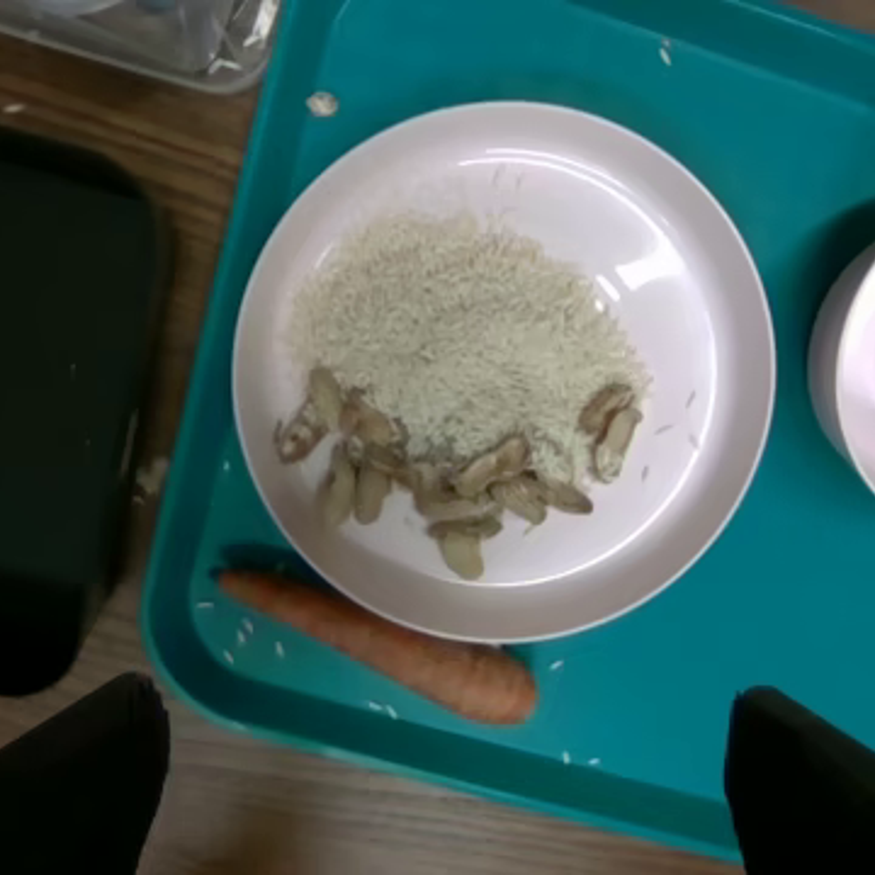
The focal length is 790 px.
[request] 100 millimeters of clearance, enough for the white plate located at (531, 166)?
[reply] no
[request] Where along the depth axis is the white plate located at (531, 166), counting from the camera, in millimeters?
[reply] 271
